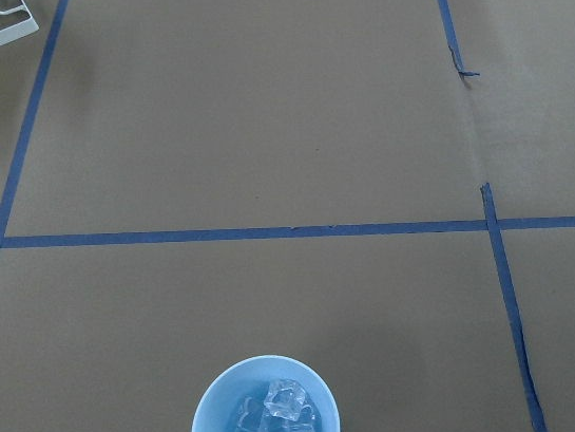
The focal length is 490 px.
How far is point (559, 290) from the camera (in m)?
0.383
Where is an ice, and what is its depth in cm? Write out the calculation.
Location: (285, 401)
Opposite edges: (280, 416), (291, 380)
Size in pixels = √((291 − 280)² + (416 − 380)²) = 38 px
Actual size ≈ 2.4 cm
Depth = focal length × actual size / size in pixels = 490 × 2.4 / 38 = 30.9 cm
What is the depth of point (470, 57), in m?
0.491
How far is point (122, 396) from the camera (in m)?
0.339
